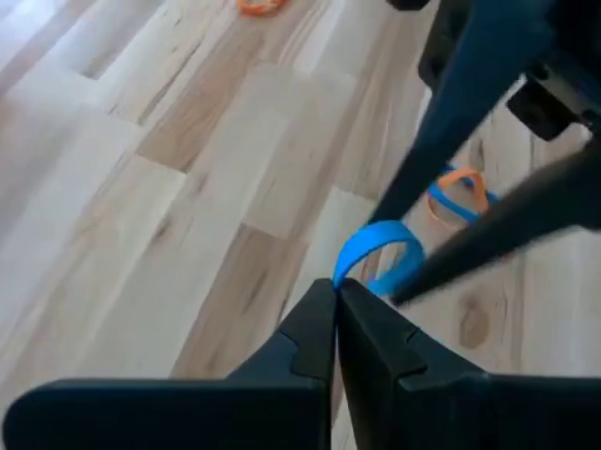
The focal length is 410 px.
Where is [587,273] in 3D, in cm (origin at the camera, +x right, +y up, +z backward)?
(19.2, -3.2, -26.8)

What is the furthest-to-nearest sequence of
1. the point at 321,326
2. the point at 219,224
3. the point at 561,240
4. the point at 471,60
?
the point at 561,240
the point at 219,224
the point at 471,60
the point at 321,326

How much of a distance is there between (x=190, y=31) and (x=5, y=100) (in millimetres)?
138

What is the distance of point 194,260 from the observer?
234 millimetres

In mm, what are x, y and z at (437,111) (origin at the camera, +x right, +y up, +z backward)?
(37, 30, -109)

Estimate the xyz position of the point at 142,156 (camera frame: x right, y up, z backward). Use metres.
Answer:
(-0.101, 0.044, -0.259)

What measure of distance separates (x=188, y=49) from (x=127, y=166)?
0.112 m

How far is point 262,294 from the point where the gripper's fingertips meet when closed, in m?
0.127

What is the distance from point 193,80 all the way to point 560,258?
0.929ft

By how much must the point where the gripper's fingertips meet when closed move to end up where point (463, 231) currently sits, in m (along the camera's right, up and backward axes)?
(0.035, 0.018, -0.002)

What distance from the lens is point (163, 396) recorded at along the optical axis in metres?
0.035

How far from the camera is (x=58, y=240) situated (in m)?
0.228

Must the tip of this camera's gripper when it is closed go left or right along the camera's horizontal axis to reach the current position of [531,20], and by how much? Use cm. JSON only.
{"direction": "right", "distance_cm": 4.4}

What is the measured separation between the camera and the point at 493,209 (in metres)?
0.112

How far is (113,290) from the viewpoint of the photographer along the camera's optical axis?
220 millimetres

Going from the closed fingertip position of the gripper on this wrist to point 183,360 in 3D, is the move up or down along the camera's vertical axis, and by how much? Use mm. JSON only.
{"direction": "down", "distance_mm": 51}

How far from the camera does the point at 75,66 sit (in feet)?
0.931

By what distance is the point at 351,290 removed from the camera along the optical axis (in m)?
0.096

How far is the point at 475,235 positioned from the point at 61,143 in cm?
25.3

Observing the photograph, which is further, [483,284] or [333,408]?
[483,284]

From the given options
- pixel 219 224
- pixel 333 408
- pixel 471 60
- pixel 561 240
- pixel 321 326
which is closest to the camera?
pixel 321 326

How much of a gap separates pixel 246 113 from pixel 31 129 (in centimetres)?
13.7

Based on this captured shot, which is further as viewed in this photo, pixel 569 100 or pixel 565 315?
pixel 565 315

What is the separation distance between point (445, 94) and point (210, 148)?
190 mm

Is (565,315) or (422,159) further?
(565,315)

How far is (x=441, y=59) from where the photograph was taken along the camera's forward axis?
0.130 m

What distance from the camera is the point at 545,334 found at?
0.245 m
